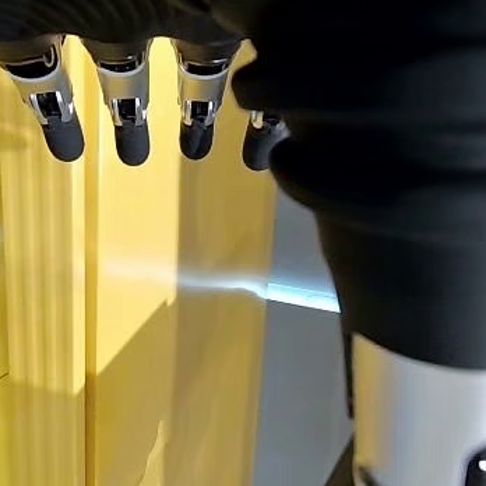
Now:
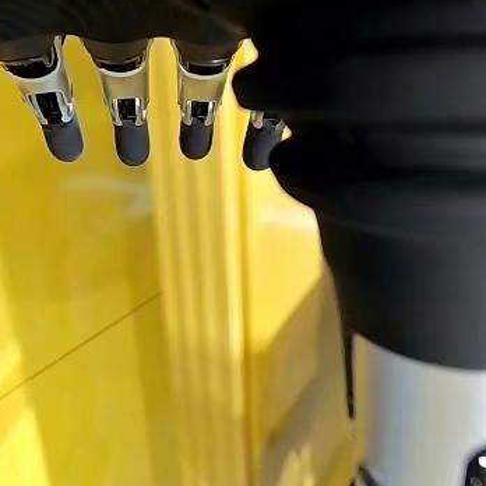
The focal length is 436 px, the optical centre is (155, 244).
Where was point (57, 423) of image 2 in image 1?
out of view
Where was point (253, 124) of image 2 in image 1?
on the gripper
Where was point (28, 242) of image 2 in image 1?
out of view
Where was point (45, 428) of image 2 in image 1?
out of view
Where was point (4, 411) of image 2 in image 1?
out of view
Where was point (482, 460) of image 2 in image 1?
on the gripper
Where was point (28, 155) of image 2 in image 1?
out of view
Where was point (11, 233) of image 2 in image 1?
out of view
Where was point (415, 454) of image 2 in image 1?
on the gripper
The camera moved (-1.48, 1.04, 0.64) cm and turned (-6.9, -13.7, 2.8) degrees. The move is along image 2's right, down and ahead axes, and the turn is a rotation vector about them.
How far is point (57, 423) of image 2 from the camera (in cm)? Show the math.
Same point in image 1: out of view, so can't triangulate
Estimated depth ≈ 53.8 cm
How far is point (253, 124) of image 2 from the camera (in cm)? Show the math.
Same point in image 1: it moves with the camera, so can't triangulate
Estimated depth ≈ 15.7 cm
